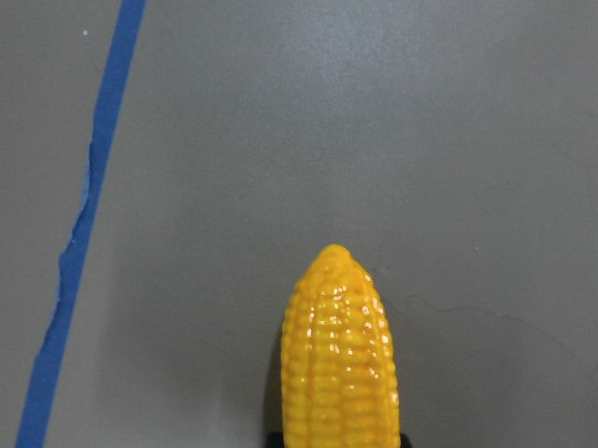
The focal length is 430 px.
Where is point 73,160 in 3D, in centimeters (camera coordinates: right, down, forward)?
(-9.2, -2.6, 17.6)

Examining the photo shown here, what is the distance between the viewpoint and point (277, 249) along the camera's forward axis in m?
0.18

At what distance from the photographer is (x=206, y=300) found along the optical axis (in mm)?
172

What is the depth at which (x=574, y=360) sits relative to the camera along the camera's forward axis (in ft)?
0.58

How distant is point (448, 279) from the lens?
0.18 meters

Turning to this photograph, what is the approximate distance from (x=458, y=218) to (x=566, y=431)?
0.10m

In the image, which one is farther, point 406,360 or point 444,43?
point 444,43

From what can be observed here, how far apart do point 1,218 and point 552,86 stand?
0.24 metres

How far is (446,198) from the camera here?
0.18 meters

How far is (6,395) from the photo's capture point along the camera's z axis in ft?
0.53

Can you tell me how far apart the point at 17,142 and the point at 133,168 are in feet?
0.16

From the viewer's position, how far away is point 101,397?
165mm

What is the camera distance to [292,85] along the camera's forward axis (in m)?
0.19

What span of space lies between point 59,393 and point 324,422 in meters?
0.11

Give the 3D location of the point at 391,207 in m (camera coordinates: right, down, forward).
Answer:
(0.039, -0.006, 0.181)

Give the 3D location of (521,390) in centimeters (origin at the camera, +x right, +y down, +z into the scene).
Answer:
(9.0, 6.8, 17.4)

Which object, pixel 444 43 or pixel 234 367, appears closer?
pixel 234 367

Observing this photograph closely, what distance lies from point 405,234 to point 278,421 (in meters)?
0.09

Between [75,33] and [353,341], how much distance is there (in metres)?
0.17

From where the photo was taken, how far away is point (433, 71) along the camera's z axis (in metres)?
0.19
